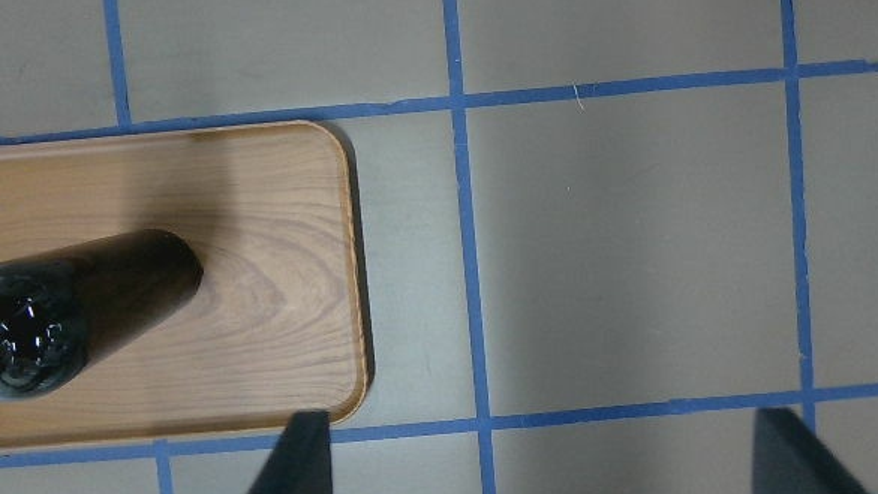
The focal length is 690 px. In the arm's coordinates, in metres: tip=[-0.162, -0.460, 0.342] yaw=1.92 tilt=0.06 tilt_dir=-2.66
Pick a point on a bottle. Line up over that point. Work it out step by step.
Bottle: pixel (75, 303)
Spot straight below the gripper: (504, 232)
Gap right in the picture ≈ -0.227 m
Gap up in the picture ≈ -0.015 m
Picture right, in the arm's axes = (cos(yaw), sin(yaw)) = (cos(1.92), sin(1.92)) = (-0.342, 0.940)
Picture up, in the arm's axes = (-sin(yaw), cos(yaw)) = (-0.940, -0.342)
Move = gap right * picture right + gap up * picture up = -0.227 * (-0.342, 0.940) + (-0.015) * (-0.940, -0.342) = (0.092, -0.208) m
New position = tip + move = (-0.162, -0.460) + (0.092, -0.208) = (-0.070, -0.668) m
Distance to move = sqrt(0.092^2 + (-0.208)^2) = 0.227 m
Lined up before the move (within 0.02 m)? 0.227 >= 0.02, so no
